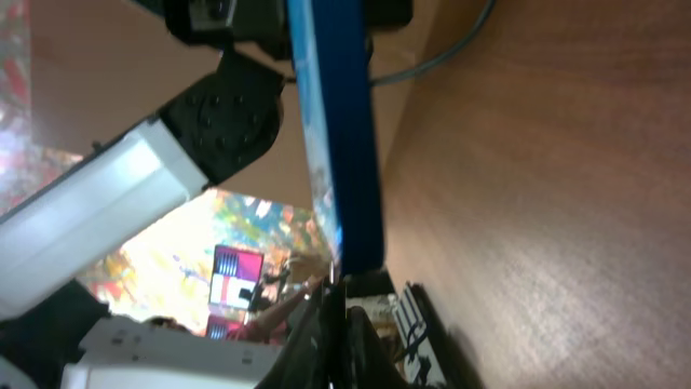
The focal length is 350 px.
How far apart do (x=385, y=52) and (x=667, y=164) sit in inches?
23.68

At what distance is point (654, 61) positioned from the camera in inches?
9.93

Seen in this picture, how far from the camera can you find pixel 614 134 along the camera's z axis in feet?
0.887

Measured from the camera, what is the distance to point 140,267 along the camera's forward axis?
2.656m

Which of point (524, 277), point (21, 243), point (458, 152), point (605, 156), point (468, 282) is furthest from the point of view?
point (458, 152)

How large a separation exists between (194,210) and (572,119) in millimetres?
2612

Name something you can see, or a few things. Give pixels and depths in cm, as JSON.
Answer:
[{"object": "plug", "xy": [333, 300], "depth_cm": 8.7}]

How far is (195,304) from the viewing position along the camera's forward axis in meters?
2.841

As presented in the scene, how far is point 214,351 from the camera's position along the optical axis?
11.74 inches

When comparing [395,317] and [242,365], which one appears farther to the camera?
[395,317]

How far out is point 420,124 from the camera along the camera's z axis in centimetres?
67.9

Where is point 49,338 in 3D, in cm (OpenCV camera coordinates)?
(-20.8, 10.3, 24.7)

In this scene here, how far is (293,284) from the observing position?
7.524 feet

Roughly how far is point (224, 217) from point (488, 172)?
2.459 metres

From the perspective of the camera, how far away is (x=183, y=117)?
21.1 centimetres

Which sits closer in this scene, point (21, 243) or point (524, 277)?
point (21, 243)

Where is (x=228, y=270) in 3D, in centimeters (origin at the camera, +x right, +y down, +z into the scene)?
(-86.1, 57.9, 264.5)

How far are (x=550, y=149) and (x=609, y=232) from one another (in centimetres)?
10.4
